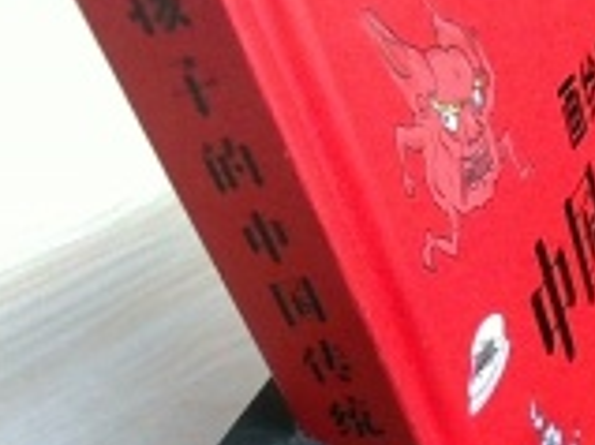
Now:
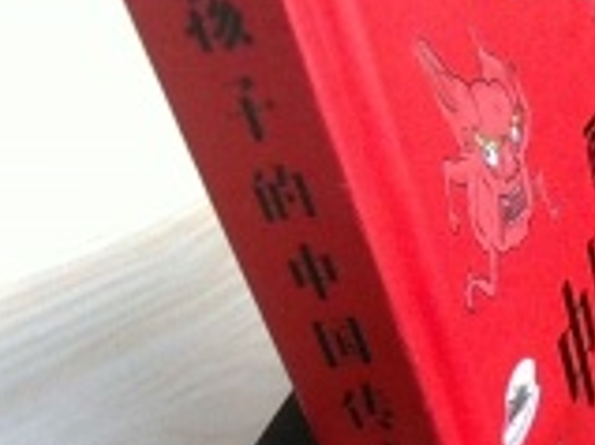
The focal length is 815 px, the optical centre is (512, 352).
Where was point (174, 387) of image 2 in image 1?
[188, 359]
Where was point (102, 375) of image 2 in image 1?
[118, 351]
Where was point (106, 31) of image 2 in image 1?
hidden
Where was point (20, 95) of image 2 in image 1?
[19, 73]
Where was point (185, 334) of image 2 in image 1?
[196, 307]
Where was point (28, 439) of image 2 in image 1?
[48, 416]
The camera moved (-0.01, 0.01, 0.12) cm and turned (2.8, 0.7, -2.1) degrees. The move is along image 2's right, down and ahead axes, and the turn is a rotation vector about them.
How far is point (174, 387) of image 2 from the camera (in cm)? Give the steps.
In image 1: (188, 359)
Lens distortion: small
With the camera's turn undone = (188, 359) rotated by (-2.8, -0.7, 2.1) degrees = (175, 387)
Parallax in x = 175 - 174 = 1 px, too small to triangulate
Estimated depth ≈ 24.2 cm
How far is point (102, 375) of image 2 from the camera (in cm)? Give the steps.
In image 1: (118, 351)
Lens distortion: small
With the camera's turn undone = (118, 351) rotated by (-2.8, -0.7, 2.1) degrees = (105, 376)
Parallax in x = 105 - 102 = 3 px, too small to triangulate
Estimated depth ≈ 23.3 cm
